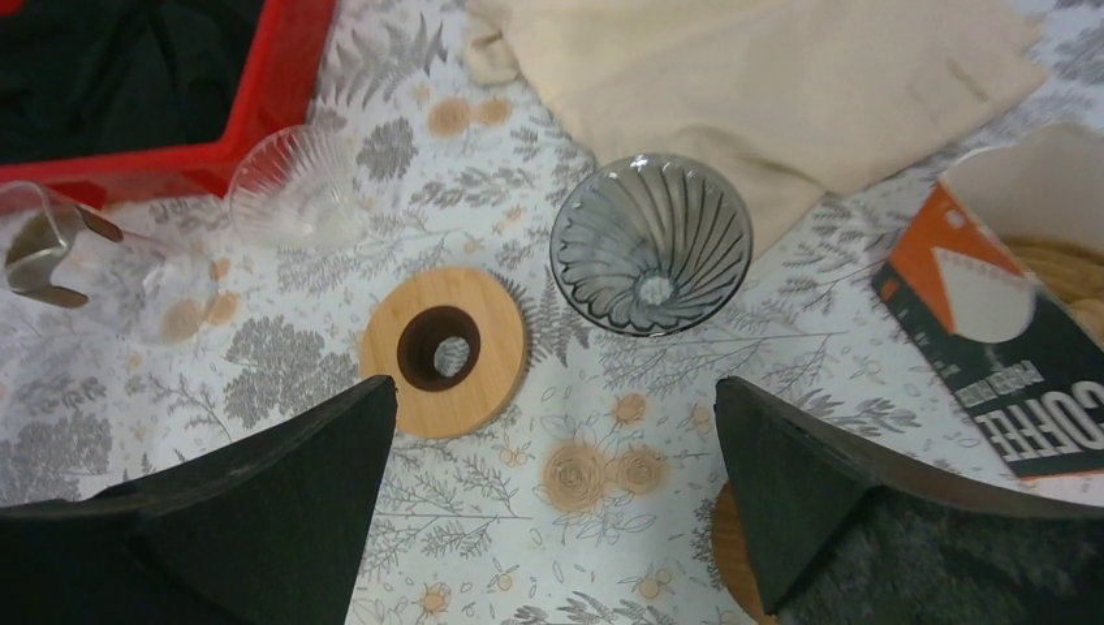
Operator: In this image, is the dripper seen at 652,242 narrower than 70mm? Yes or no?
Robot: No.
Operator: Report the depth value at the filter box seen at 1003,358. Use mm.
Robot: 258mm.
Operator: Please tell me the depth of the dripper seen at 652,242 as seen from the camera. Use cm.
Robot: 36.2cm.
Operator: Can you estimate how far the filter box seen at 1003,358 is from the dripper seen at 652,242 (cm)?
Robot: 19.1cm.
